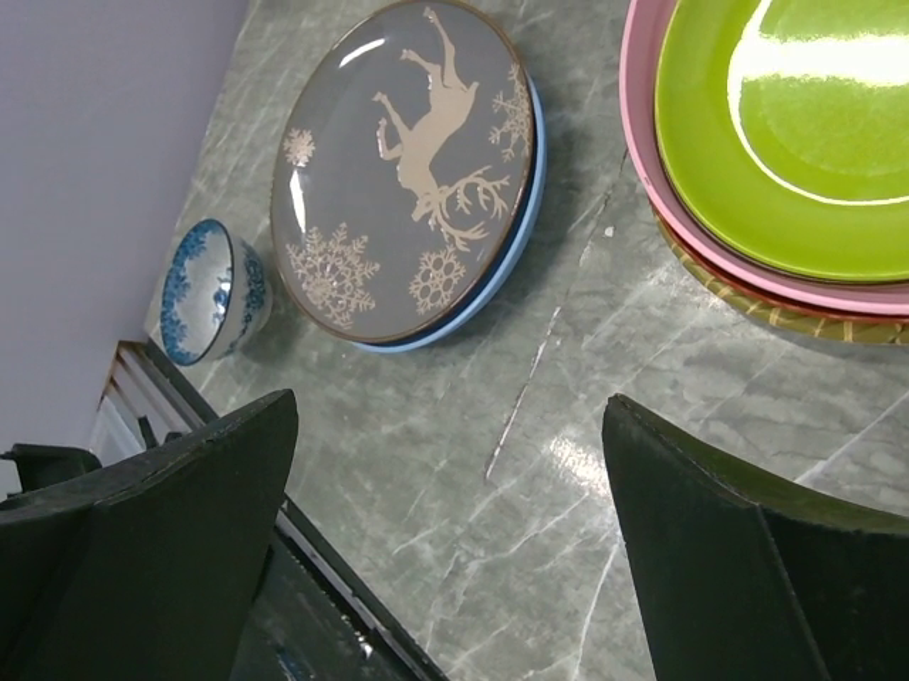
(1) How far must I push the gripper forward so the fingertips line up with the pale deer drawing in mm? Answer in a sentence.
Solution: To be level with the pale deer drawing, the gripper must still advance 241 millimetres.
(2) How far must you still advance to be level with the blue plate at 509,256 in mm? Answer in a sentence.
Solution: In the pointing direction, the distance still to close between the jaws and the blue plate at 509,256 is 132 millimetres.
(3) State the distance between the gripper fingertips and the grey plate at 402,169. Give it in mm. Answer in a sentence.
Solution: The grey plate at 402,169 sits 244 millimetres from the gripper's fingertips.
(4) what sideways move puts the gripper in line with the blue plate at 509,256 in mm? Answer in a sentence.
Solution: Measured left/right from the fingertips, the blue plate at 509,256 sits 26 millimetres right.
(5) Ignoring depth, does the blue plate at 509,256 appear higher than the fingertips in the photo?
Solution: Yes.
